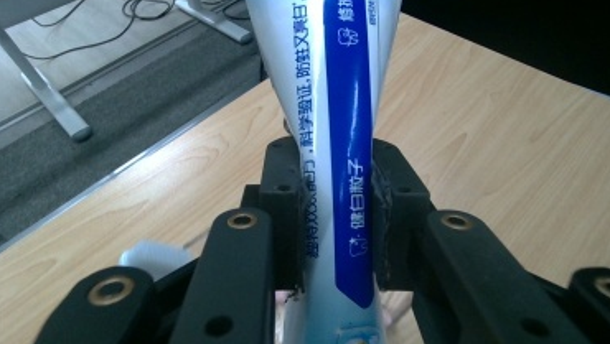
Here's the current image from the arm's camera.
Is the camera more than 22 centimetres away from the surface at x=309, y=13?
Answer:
Nope
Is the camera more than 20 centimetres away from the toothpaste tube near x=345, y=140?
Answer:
Nope
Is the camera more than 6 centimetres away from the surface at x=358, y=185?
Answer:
Yep
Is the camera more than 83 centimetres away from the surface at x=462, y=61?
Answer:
Nope
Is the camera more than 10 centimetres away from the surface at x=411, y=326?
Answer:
Yep
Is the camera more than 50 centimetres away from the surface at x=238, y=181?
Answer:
Nope
